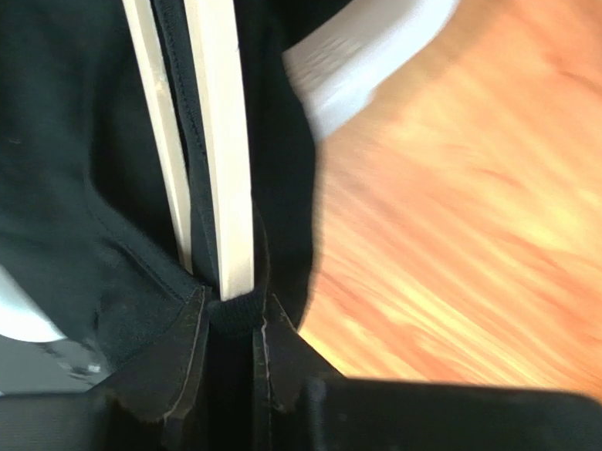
Prompt: how far is it pixel (566, 284) to pixel (382, 217)
[A] 126 millimeters
[B] 535 millimeters
[C] 61 millimeters
[D] 260 millimeters
Response: A

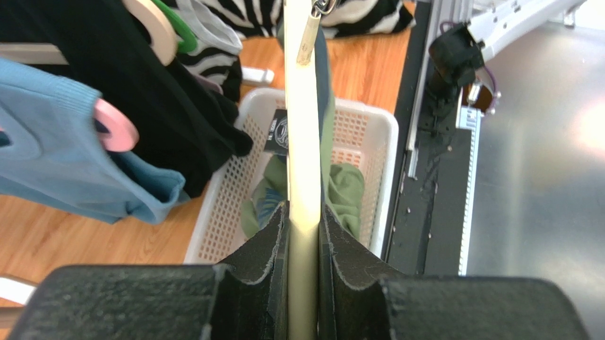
Prompt: how far is it pixel (588, 73) to pixel (403, 31)
[A] 393 millimeters
[B] 1546 millimeters
[C] 780 millimeters
Response: A

